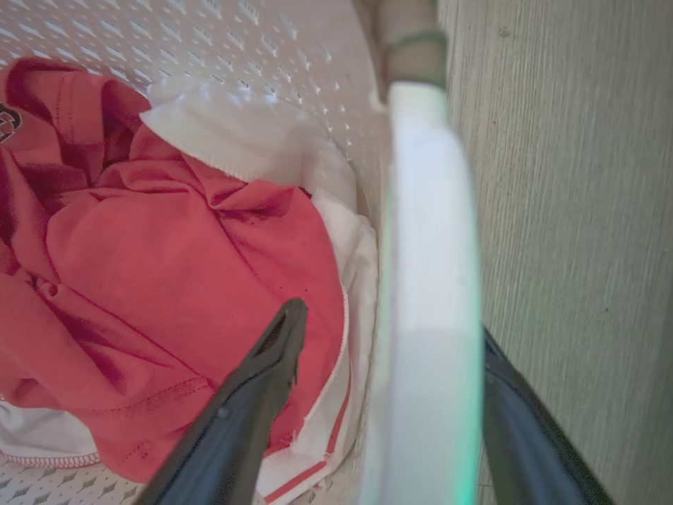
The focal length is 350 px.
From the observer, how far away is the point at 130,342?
0.159 metres

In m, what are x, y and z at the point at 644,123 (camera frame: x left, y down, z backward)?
(-0.170, -0.071, -0.171)

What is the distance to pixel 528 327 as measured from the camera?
0.188 m

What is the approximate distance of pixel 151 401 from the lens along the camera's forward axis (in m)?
0.152

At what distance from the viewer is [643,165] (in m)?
0.172

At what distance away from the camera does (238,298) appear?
0.161 m

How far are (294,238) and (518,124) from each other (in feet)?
0.469

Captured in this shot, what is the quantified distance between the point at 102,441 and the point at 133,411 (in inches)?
0.71

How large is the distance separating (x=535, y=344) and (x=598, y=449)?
0.069 metres

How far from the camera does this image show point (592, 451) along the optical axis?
181 millimetres

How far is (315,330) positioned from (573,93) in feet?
0.624

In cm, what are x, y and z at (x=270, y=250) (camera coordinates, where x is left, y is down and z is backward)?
(2.9, -0.1, -15.8)

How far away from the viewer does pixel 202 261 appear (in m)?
0.163

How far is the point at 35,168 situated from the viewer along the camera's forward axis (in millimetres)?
173

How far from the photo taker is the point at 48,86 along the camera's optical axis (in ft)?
0.549

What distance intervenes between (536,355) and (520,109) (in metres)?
0.142

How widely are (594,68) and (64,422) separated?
334 mm

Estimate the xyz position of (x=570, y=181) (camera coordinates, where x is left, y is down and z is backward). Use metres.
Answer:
(-0.131, -0.040, -0.181)
